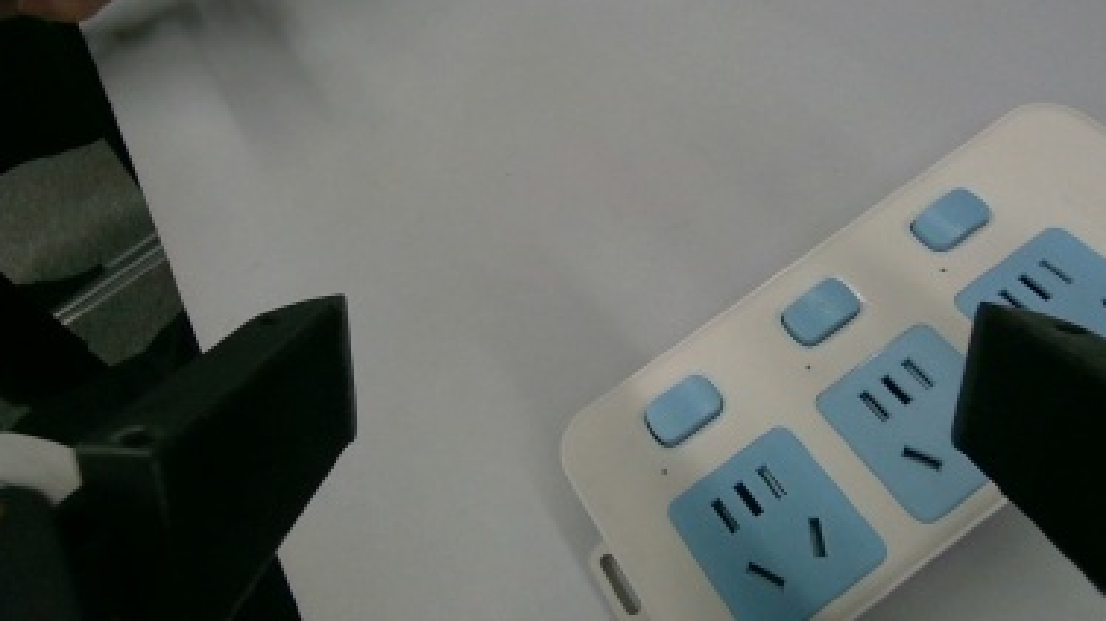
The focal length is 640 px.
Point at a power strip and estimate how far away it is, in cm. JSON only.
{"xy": [776, 481], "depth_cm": 14.1}
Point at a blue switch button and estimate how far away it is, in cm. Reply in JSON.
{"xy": [955, 218], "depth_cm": 15.9}
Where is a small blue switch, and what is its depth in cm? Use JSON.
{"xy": [823, 309], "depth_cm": 15.6}
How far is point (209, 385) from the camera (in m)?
0.07
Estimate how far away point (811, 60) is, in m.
0.24
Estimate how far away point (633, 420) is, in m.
0.16
